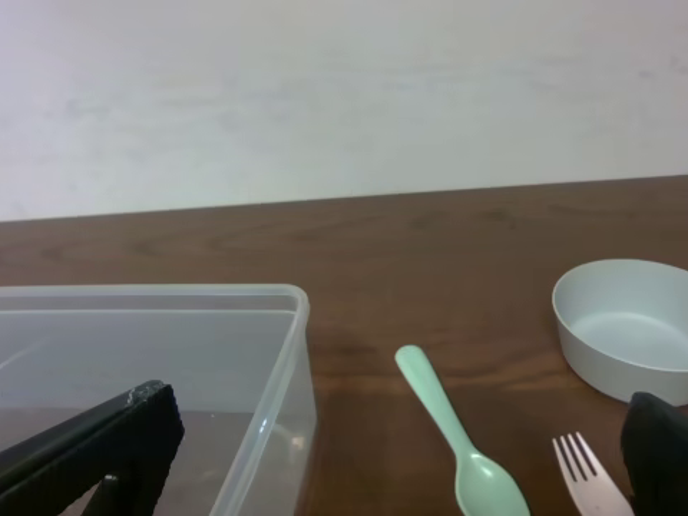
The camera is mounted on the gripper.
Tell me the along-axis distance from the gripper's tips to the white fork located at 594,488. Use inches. That'd be 4.1 inches.
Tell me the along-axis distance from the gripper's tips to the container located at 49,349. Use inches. That'd be 7.0 inches.
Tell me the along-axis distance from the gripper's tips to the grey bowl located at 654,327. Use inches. That'd be 8.9 inches.
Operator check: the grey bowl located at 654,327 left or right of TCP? Going by the photo, right.
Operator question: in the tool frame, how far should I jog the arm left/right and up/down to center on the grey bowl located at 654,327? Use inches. The sideways and vertical offset from the gripper's axis to the grey bowl located at 654,327 is 7.7 inches to the right and 4.9 inches down.
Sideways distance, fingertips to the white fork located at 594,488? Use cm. Approximately 10.7 centimeters to the right.
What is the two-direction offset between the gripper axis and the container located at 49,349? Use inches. Move the gripper 9.0 inches to the left and 4.4 inches down.
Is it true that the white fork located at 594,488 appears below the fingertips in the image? Yes.
